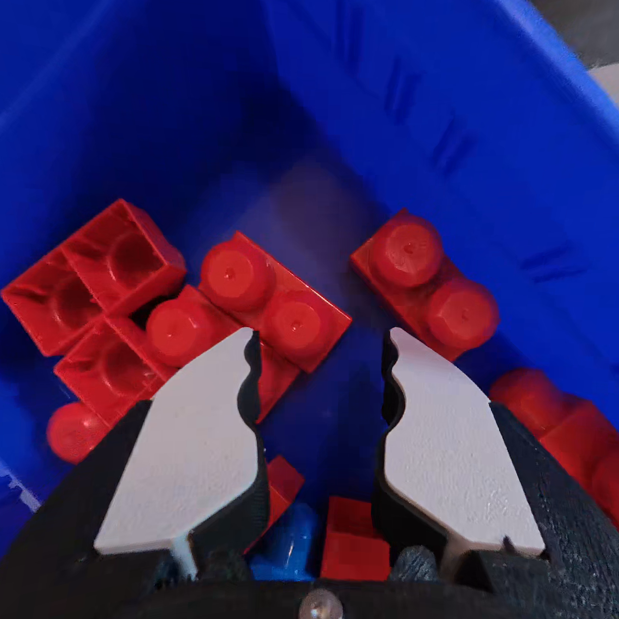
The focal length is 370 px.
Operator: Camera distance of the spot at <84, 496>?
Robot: around 6.6cm
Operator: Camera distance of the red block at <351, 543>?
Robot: around 14.3cm
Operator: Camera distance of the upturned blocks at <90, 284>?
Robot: around 15.2cm
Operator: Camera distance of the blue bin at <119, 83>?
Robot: around 13.5cm
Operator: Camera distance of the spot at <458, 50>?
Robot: around 9.5cm
